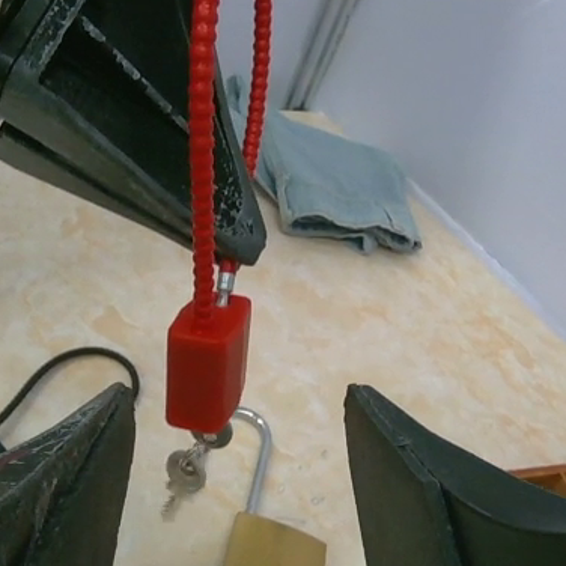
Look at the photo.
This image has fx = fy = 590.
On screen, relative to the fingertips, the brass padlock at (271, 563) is lower.
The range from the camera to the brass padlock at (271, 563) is 12.7 inches.
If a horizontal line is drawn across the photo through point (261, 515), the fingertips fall above it.
